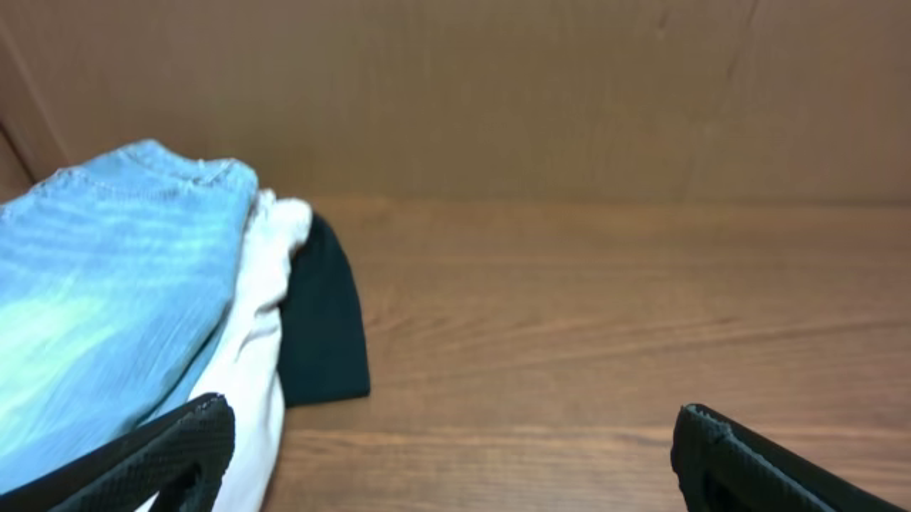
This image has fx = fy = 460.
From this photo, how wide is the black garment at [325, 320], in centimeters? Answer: ~6.9 cm
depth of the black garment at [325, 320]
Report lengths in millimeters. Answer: ~385 mm
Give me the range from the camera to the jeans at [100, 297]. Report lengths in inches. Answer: ~13.2 in
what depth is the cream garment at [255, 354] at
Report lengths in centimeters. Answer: ~31.6 cm
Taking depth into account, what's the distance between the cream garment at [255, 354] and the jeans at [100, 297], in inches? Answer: ~5.1 in
